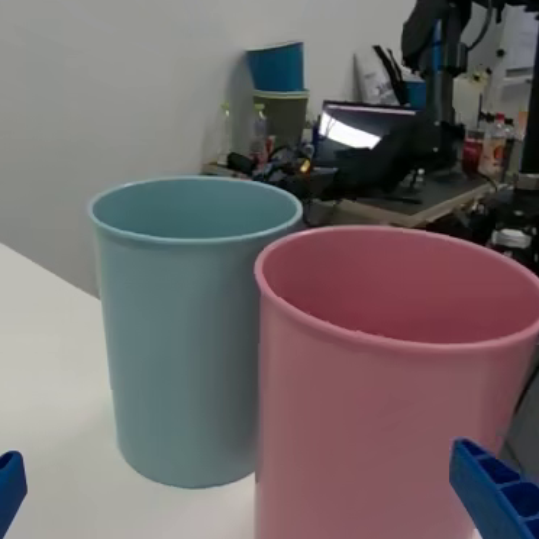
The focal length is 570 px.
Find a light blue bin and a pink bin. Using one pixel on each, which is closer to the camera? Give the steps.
Light blue bin: pixel (181, 307), depth ≈ 39.5 cm
Pink bin: pixel (367, 370), depth ≈ 26.8 cm
Depths: 26.8 < 39.5
Answer: pink bin
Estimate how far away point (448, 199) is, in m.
1.67
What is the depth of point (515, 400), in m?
0.30
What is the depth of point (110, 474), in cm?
48.6
